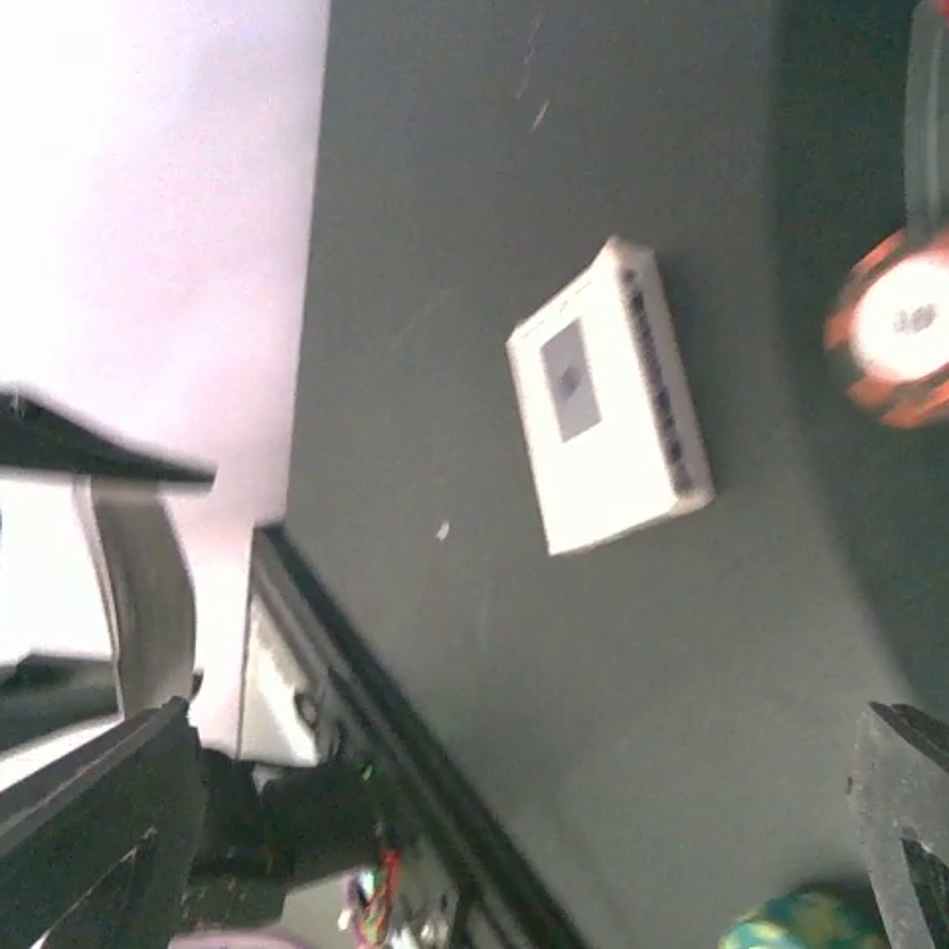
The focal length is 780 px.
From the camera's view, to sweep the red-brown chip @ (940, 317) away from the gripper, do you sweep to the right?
yes
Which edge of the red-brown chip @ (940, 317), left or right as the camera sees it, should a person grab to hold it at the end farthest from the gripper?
right
